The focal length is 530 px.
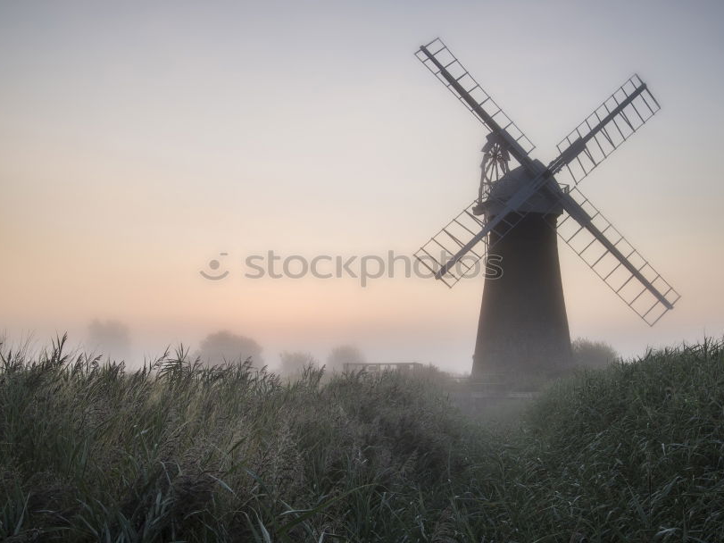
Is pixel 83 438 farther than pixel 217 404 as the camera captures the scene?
No

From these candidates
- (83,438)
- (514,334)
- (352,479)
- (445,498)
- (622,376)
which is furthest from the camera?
(514,334)

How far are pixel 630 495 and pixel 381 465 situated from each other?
228cm

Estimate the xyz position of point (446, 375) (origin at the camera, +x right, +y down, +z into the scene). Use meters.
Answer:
(3.31, 4.07, 20.84)

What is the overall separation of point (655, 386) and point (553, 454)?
151cm

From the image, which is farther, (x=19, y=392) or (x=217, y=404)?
(x=217, y=404)

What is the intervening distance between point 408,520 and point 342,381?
14.2ft

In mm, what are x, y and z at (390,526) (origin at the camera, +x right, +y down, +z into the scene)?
(231, 2071, 4323)

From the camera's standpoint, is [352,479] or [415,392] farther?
[415,392]

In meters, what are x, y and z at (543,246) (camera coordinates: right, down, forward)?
(6.59, -0.92, 19.44)

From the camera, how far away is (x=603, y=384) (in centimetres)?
808

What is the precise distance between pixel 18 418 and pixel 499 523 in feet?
13.2

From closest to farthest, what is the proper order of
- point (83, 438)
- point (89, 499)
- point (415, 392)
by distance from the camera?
point (89, 499)
point (83, 438)
point (415, 392)

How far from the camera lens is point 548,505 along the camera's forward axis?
5.07 metres

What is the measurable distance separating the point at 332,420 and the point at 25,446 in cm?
304

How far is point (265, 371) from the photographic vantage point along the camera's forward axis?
753 cm

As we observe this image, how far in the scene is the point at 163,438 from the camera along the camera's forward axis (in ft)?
12.1

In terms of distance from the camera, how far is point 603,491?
500 cm

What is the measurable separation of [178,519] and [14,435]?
4.78 feet

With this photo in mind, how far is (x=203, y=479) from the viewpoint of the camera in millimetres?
3058

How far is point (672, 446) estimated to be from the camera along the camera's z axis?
5050mm

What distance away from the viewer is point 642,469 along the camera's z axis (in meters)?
5.02

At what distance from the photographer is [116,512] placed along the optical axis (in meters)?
2.83
